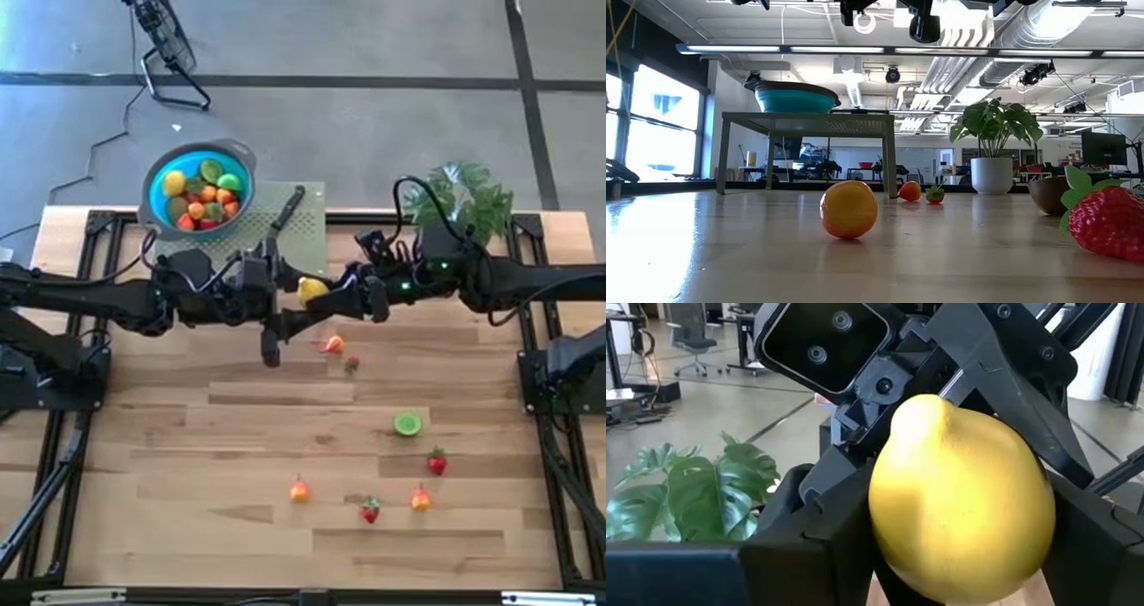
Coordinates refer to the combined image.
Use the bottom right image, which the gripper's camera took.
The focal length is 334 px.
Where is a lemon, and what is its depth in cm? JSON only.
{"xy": [958, 497], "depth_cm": 6.7}
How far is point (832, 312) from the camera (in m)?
0.139
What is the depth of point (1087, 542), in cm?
7.0
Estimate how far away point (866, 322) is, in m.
0.145
